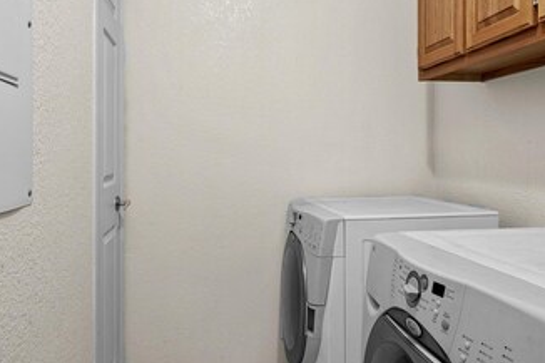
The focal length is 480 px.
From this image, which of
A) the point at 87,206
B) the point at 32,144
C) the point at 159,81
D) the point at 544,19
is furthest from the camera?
the point at 159,81

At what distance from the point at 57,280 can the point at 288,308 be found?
3.77 feet

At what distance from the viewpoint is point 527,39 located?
4.49 feet

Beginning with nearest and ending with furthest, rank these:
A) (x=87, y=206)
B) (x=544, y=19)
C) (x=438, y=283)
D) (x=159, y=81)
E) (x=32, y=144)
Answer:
(x=438, y=283) < (x=32, y=144) < (x=544, y=19) < (x=87, y=206) < (x=159, y=81)

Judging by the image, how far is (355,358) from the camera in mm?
1771

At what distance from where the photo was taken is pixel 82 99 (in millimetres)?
1549

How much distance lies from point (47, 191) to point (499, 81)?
1.78 m

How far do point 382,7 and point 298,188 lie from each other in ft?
3.57

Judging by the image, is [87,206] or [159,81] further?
[159,81]

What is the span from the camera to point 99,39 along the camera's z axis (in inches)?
69.8

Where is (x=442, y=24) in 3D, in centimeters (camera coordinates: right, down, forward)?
(65, -60, 179)

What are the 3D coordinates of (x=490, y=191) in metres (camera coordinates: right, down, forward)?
(0.95, 0.04, 2.07)

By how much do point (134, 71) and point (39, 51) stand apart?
4.28 feet

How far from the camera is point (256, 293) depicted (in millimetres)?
2542

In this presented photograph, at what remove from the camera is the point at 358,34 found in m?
2.56

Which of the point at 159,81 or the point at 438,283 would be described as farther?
the point at 159,81

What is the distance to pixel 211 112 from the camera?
2460mm

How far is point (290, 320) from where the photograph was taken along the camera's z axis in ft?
7.07

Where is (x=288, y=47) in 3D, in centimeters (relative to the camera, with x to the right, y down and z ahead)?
(9, -71, 250)

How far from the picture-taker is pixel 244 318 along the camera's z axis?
2548mm

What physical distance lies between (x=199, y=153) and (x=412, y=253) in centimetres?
160

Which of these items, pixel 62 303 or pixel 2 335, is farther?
pixel 62 303

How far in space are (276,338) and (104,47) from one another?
1658 millimetres
